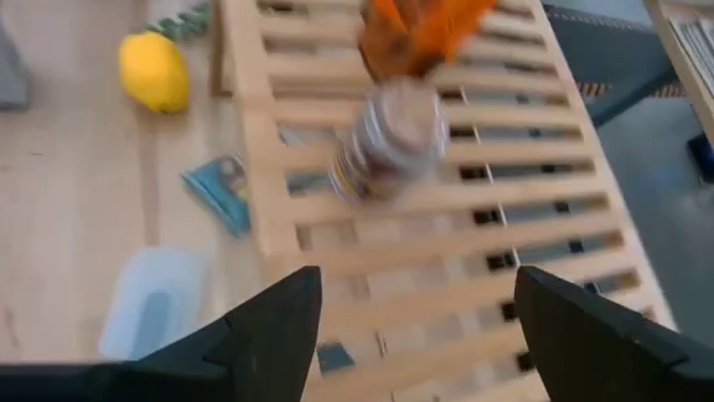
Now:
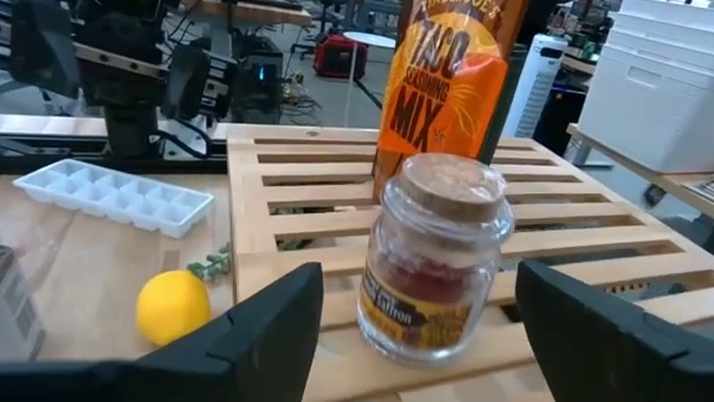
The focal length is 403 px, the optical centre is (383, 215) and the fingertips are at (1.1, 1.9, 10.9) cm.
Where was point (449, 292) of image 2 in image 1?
[396, 178]
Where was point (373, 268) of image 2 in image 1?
[347, 149]
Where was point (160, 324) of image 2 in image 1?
[144, 90]
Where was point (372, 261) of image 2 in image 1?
[347, 147]
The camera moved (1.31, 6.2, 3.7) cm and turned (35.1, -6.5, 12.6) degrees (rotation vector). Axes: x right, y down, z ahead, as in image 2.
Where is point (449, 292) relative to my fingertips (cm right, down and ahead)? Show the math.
Match in image 1: (396, 178)
Lens distortion: small
With the camera's turn undone = (396, 178) rotated by (-35.1, 6.5, -12.6) degrees = (470, 437)
Disparity in y = 437 - 292 = 145 px
Pixels from centre = 437 - 215 = 222 px
Depth = (focal length * move down - pixels from centre * move ahead) / disparity = (403 * 6.2 - 222 * 3.7) / 145 = (2498.6 - 821.4) / 145 = 1677.2 / 145 = 11.6 cm
Right of the camera = (x - centre x) * depth / focal length = (449 - 383) * 11.6 / 403 = 1.9 cm
Down from the camera = (y - centre y) * depth / focal length = (292 - 215) * 11.6 / 403 = 2.2 cm
From the fingertips = (right, down, depth) - fingertips = (1.9, 2.2, 11.6) - (1.1, 1.9, 10.9) = (0.8, 0.3, 0.7) cm
Between the fingers? maybe
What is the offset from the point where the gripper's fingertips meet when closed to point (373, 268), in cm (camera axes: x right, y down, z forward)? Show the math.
Match in image 1: (347, 149)
Lens distortion: small
With the camera's turn undone = (347, 149) rotated by (-35.1, 6.5, -12.6) degrees = (408, 413)
Disparity in y = 413 - 268 = 145 px
Pixels from centre = 413 - 215 = 198 px
Depth = (focal length * move down - pixels from centre * move ahead) / disparity = (403 * 6.2 - 198 * 3.7) / 145 = (2498.6 - 732.6) / 145 = 1766 / 145 = 12.2 cm
Right of the camera = (x - centre x) * depth / focal length = (373 - 383) * 12.2 / 403 = -0.3 cm
Down from the camera = (y - centre y) * depth / focal length = (268 - 215) * 12.2 / 403 = 1.6 cm
From the fingertips = (right, down, depth) - fingertips = (-0.3, 1.6, 12.2) - (1.1, 1.9, 10.9) = (-1.4, -0.3, 1.3) cm
Between the fingers? maybe
